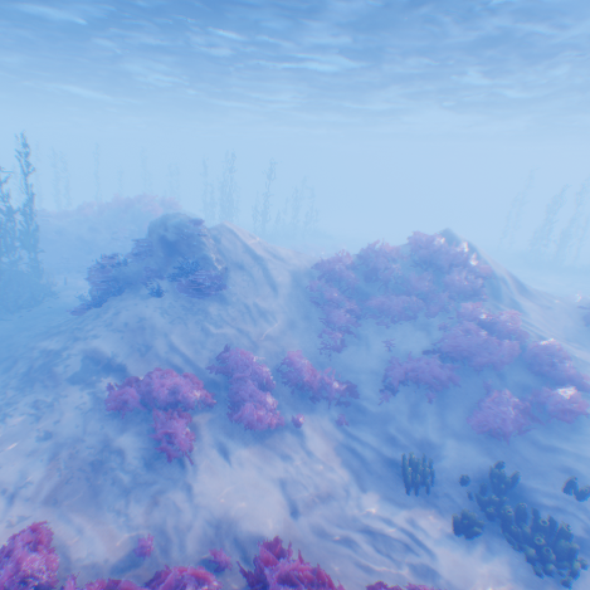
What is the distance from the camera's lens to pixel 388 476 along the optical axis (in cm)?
1084

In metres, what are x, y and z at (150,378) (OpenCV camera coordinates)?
(-3.97, 2.28, 10.47)

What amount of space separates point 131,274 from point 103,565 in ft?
33.4

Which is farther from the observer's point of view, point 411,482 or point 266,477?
point 411,482

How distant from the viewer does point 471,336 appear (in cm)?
1324

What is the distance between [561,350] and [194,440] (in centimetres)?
1125

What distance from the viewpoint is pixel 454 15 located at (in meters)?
17.2

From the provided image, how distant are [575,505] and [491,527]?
217cm

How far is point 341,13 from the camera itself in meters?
17.2

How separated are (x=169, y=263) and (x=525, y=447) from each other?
12622 millimetres

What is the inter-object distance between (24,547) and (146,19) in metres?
20.8

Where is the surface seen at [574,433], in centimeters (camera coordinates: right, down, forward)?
(741, 377, 1143)

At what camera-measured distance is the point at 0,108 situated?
51.2m

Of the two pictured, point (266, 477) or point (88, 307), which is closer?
point (266, 477)

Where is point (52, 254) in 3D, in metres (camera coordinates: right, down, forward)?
(-16.32, -2.66, 25.62)

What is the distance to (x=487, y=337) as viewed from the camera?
43.1ft

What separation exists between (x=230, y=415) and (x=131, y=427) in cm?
251

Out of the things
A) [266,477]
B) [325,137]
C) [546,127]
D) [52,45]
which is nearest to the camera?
[266,477]

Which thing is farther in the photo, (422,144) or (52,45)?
(422,144)

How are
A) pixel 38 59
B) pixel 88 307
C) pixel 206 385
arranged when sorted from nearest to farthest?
1. pixel 206 385
2. pixel 88 307
3. pixel 38 59

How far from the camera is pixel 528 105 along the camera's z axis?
34180 mm

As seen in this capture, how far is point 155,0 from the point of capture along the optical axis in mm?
16327

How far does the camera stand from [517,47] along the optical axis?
816 inches
